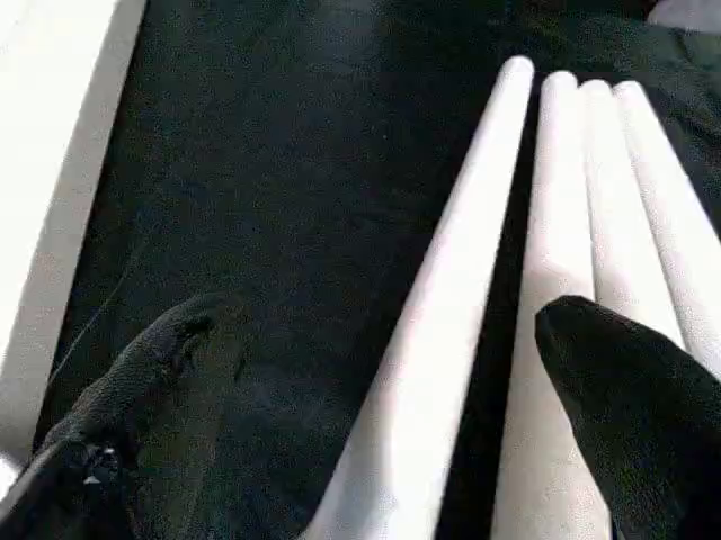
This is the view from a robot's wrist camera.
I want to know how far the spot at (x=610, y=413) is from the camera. 7.3 cm.
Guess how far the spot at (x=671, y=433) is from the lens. 6.3 cm.
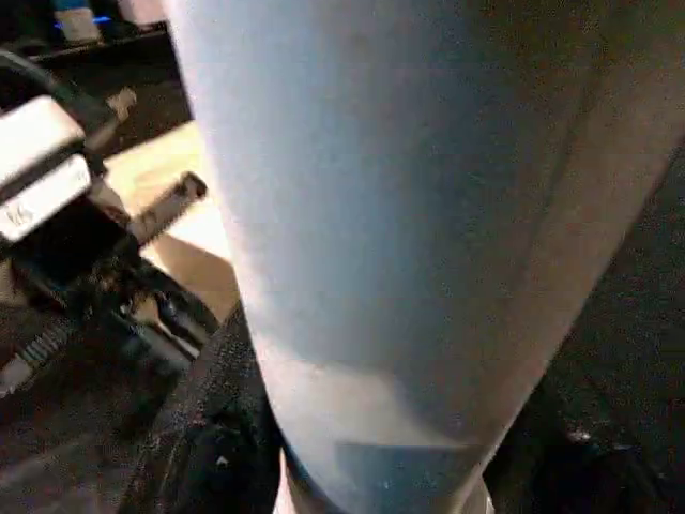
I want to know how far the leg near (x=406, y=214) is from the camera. 4.1 cm.
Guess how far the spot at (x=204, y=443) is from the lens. 6.6 cm.
